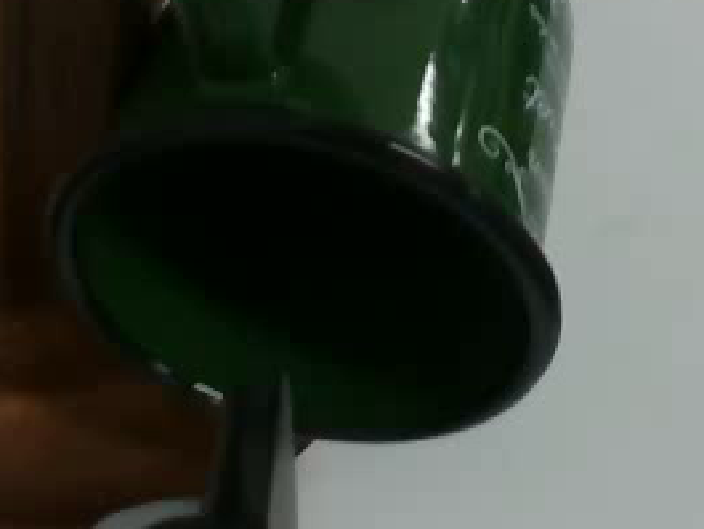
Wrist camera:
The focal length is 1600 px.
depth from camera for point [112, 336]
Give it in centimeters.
30.8 centimeters.
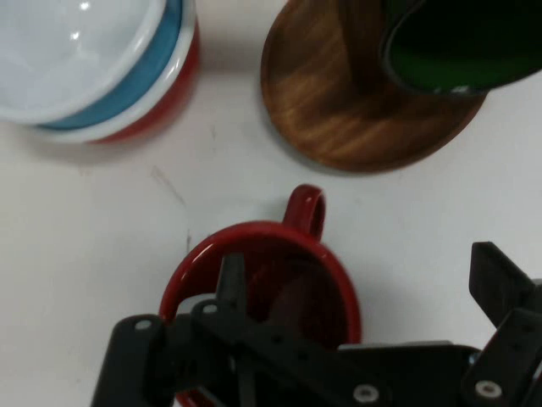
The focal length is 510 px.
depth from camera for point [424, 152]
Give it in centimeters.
31.4 centimeters.
